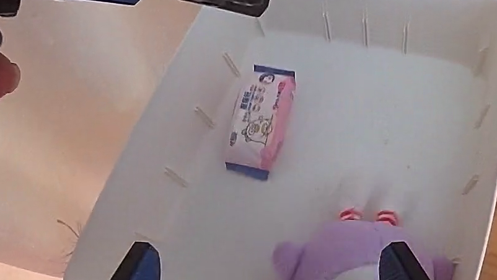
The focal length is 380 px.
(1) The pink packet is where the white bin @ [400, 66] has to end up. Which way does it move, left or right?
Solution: left
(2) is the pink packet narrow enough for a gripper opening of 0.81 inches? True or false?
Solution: false
